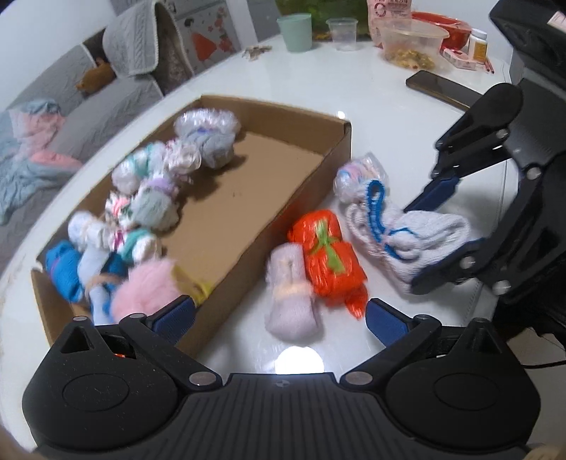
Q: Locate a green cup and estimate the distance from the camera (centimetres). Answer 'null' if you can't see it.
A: (294, 32), 40.3 centimetres
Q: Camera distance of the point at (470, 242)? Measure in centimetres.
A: 10.8
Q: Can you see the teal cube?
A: no
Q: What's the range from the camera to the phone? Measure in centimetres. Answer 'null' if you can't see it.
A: 28.0
